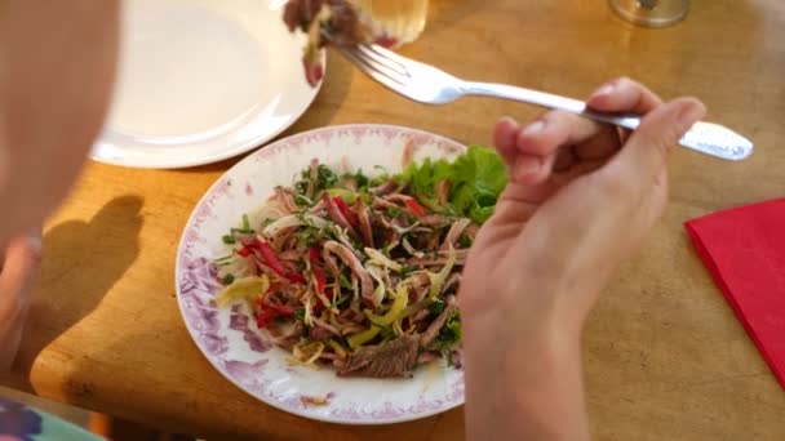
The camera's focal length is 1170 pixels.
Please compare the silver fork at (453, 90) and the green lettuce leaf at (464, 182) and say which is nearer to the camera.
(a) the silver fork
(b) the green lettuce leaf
(a) the silver fork
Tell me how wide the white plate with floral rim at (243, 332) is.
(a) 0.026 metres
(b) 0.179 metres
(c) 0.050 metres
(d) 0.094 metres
(b) 0.179 metres
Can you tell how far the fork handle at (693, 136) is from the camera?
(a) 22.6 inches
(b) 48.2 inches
(a) 22.6 inches
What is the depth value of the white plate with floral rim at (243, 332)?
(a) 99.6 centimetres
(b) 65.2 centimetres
(b) 65.2 centimetres
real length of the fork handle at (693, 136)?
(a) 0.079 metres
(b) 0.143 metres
(b) 0.143 metres
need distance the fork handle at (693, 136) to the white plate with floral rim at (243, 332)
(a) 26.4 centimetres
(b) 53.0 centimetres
(a) 26.4 centimetres
